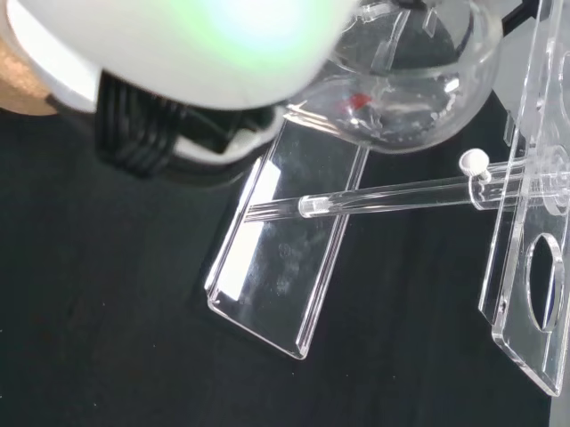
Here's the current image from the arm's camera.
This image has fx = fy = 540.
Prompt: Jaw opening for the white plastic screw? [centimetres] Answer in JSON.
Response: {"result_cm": 1.3}

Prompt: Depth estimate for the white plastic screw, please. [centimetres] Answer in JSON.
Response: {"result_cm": 26.8}

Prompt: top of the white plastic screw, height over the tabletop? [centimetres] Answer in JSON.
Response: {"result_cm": 15.4}

